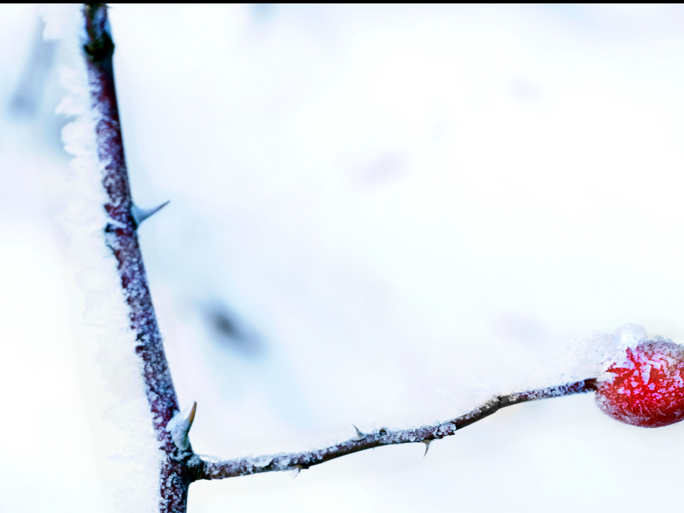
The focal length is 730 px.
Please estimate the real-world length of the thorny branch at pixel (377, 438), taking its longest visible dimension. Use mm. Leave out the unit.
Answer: 57
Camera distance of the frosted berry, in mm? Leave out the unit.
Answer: 104
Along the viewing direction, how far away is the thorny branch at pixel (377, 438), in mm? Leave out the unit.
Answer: 99
